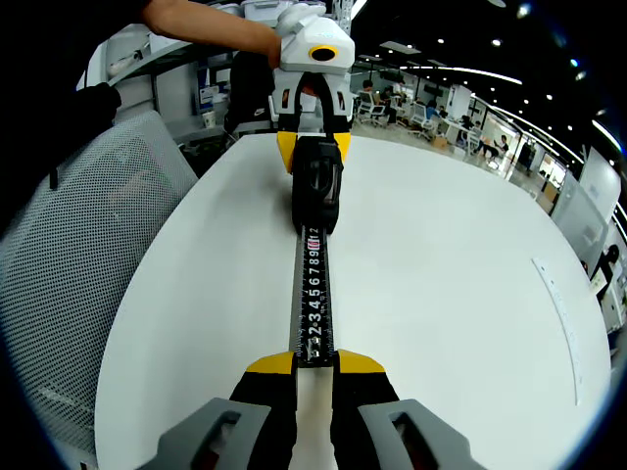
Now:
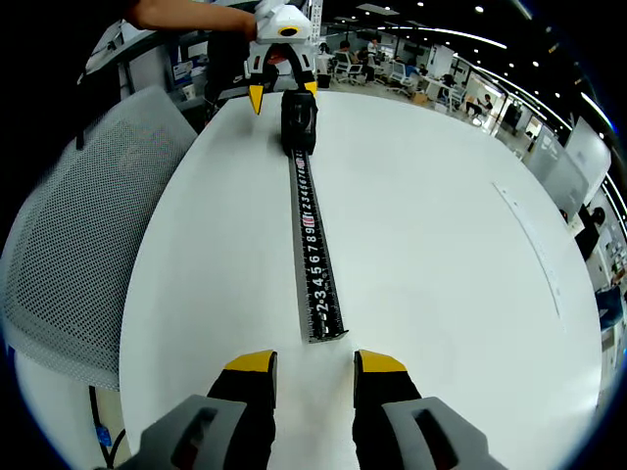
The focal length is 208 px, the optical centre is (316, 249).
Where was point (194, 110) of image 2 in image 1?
[211, 140]
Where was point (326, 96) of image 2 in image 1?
[351, 142]
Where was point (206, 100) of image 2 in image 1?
[225, 131]
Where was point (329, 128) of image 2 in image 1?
[354, 188]
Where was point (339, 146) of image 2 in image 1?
[366, 218]
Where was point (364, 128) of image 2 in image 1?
[396, 190]
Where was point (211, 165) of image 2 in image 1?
[200, 230]
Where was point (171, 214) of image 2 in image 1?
[145, 295]
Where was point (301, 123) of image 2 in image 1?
[319, 190]
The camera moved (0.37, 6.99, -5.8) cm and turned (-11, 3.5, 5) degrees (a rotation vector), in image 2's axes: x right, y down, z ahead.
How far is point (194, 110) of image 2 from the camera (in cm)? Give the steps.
Match in image 1: (211, 140)
Lens distortion: too large to triangulate
Estimated depth ≈ 84.7 cm
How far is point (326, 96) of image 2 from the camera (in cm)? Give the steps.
Match in image 1: (351, 142)
Lens distortion: too large to triangulate
Estimated depth ≈ 45.5 cm
